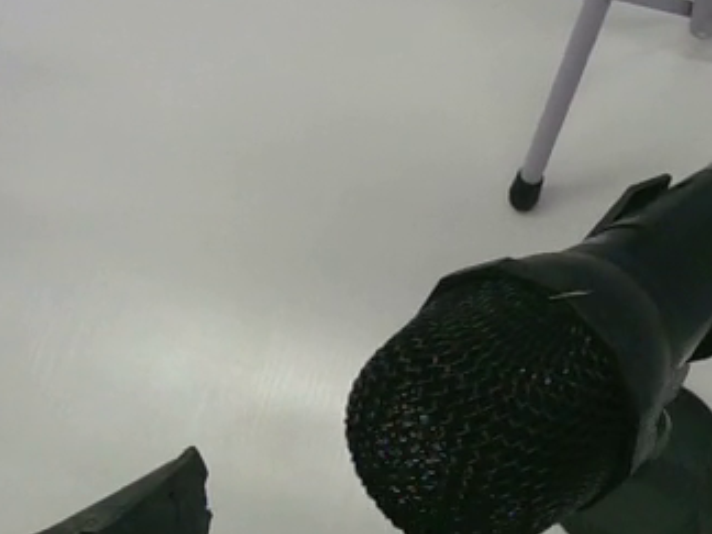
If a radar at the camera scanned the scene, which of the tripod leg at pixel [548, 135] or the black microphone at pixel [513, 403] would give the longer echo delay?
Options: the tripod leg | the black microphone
the tripod leg
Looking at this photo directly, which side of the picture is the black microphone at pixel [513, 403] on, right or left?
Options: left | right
right
